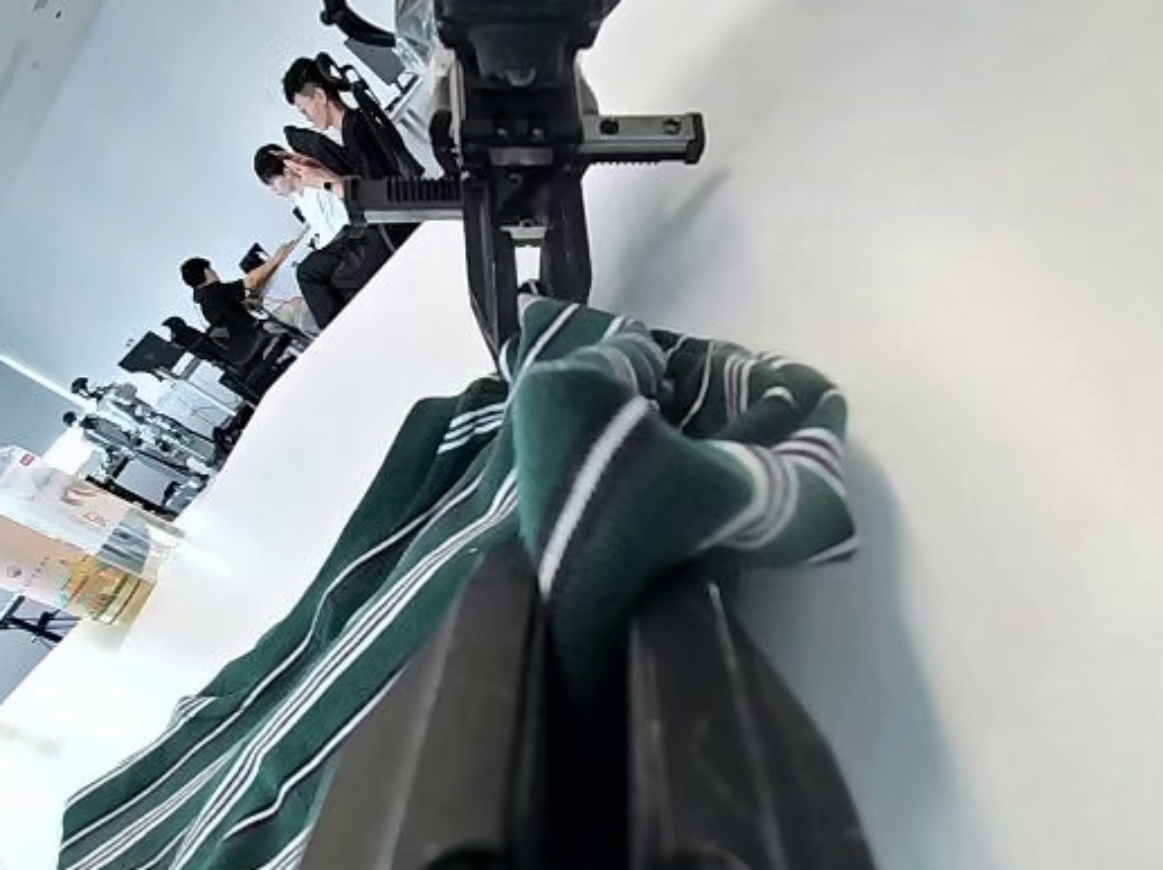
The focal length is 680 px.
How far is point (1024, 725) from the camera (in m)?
0.09
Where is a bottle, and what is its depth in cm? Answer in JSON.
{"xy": [66, 509], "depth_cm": 63.7}
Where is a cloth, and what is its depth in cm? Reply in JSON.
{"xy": [626, 448], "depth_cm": 7.2}
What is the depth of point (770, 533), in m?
0.09
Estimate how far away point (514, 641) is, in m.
0.07
